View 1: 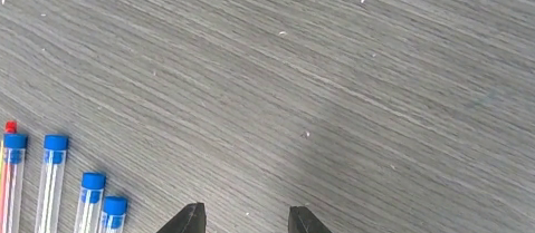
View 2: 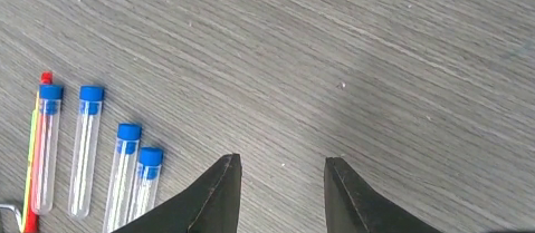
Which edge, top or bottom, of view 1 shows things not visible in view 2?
top
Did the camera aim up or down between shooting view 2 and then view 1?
up
